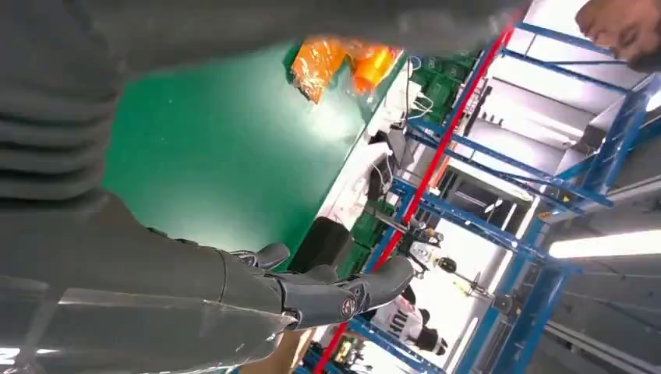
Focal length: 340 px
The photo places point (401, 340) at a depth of 252 centimeters.
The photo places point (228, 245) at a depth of 56 centimeters.
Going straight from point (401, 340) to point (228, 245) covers 233 centimeters.
